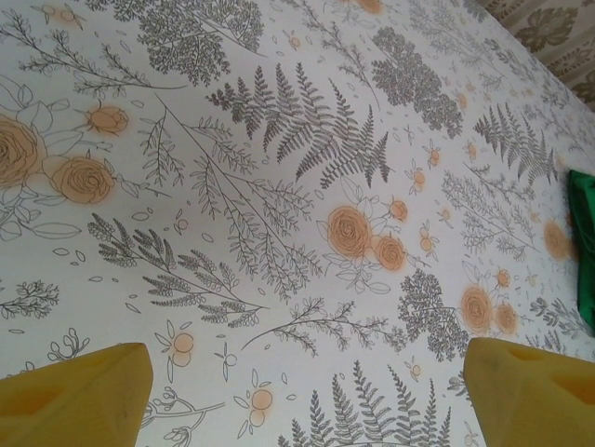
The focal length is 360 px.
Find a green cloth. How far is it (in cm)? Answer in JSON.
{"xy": [581, 183], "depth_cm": 42.9}
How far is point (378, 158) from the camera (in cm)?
30.7
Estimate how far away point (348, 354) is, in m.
0.247
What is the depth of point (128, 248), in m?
0.197
